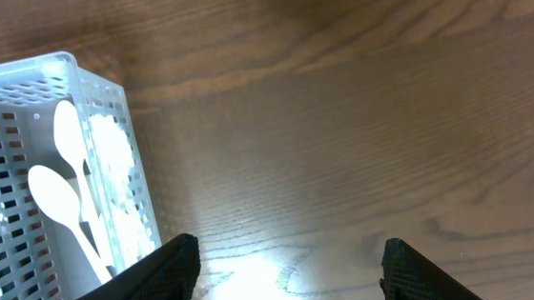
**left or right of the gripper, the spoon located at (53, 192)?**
Left

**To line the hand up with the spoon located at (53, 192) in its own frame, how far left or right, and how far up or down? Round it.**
Left by 22 centimeters, then down by 9 centimeters

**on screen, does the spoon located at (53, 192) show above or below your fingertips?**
Above

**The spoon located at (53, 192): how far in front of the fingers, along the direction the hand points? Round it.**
17 centimeters

